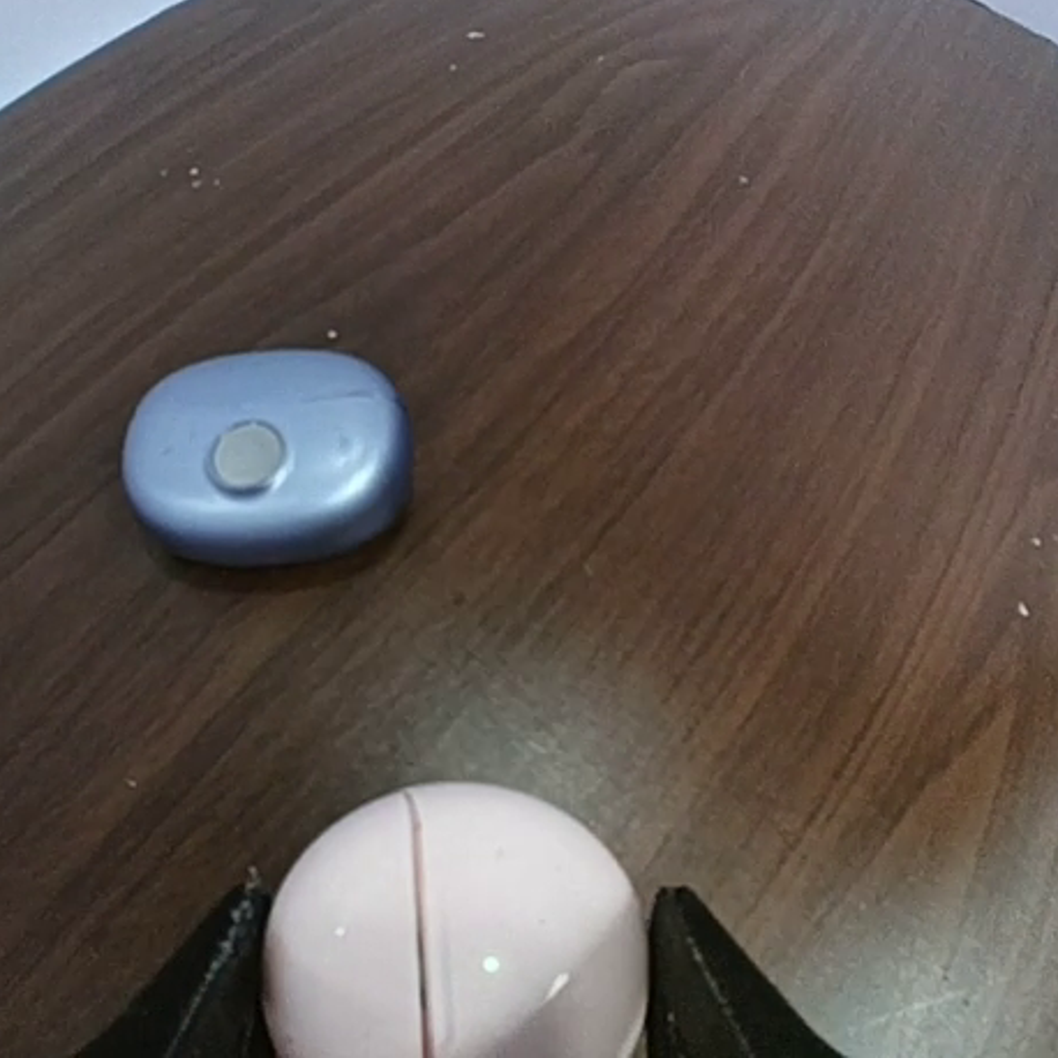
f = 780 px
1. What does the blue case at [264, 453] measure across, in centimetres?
6.1 centimetres
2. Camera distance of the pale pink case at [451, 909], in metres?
0.081 metres
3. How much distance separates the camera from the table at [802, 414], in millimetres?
185 millimetres
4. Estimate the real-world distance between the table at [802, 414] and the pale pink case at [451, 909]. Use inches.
6.1 inches
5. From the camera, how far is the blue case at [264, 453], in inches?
5.9 inches
